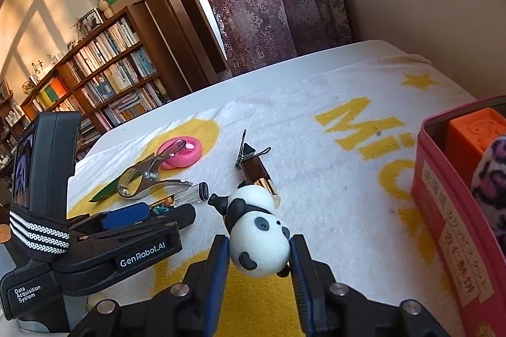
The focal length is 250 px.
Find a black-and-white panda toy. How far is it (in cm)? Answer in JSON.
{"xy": [259, 239], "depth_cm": 10.4}
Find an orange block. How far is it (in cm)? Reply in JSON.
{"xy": [460, 153], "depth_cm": 11.8}
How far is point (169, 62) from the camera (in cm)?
149.4
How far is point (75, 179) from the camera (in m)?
0.446
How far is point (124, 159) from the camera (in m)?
0.404
